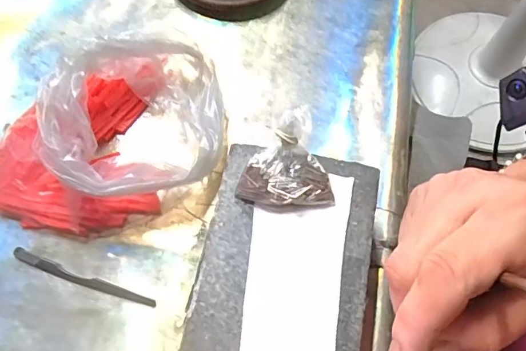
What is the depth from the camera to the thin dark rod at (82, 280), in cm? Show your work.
Edges: (13, 251), (154, 307)
True span across the line of sight ≈ 10.3 cm
Span in pixels = √((154 - 13)² + (307 - 251)²) = 152 px
Focal length ≈ 460 px
Distance from the camera = focal length × true span / span in pixels = 460 × 10.3 / 152 = 31.2 cm
